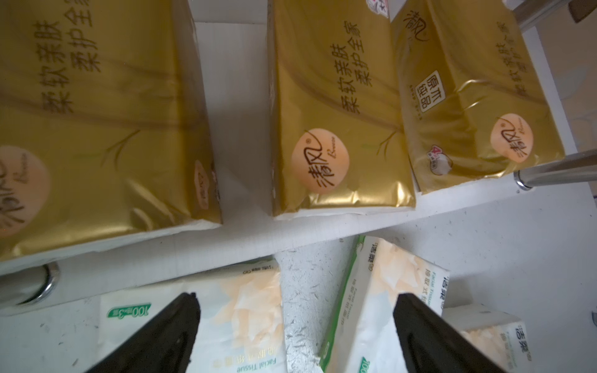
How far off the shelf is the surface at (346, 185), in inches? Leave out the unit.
2.9

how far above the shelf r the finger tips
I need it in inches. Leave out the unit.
2.9

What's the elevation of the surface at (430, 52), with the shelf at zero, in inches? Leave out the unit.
2.1

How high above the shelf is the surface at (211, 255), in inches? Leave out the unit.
0.0

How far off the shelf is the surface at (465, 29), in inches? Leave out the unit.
2.8

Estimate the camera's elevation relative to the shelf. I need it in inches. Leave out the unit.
6.9

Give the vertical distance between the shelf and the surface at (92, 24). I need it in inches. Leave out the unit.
3.0

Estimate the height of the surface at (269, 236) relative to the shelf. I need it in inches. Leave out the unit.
0.0

